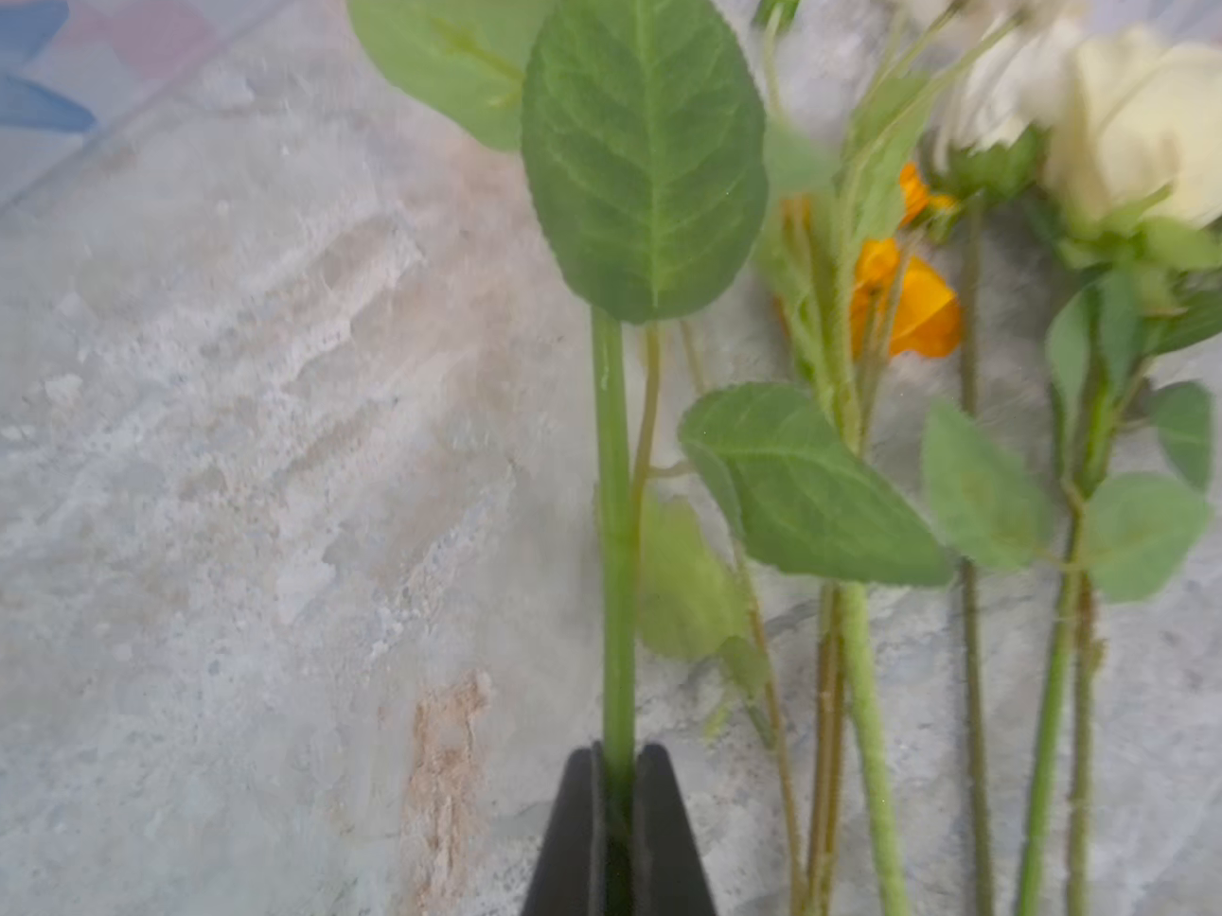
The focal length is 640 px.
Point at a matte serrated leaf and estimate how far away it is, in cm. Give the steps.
Position in the image: (643, 117)
Endpoints: (521, 151), (757, 90)
Apparent size = sqrt((757 - 521)**2 + (151 - 90)**2) = 244 px
True size ~ 3.8 cm
Distance = focal length * true size / apparent size = 640 * 3.8 / 244 = 10.0 cm
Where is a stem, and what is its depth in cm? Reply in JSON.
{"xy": [851, 642], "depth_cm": 18.0}
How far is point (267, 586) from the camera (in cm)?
17.3
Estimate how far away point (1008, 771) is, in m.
0.19
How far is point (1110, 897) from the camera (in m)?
0.18
